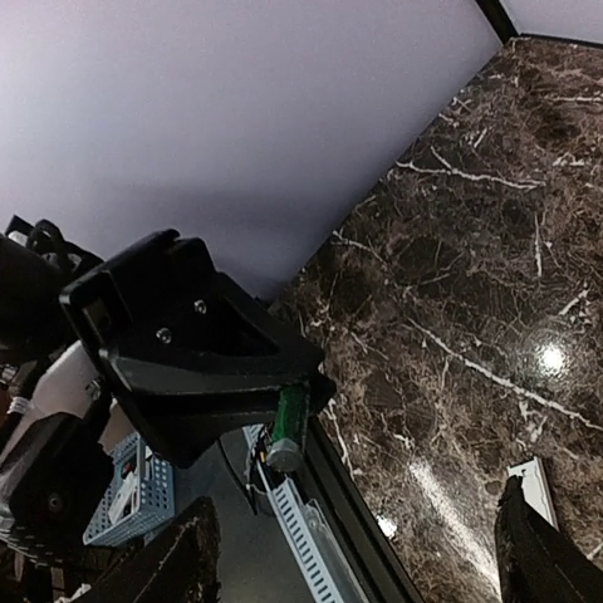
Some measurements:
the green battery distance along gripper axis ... 2 cm
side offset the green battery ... Left: 2 cm
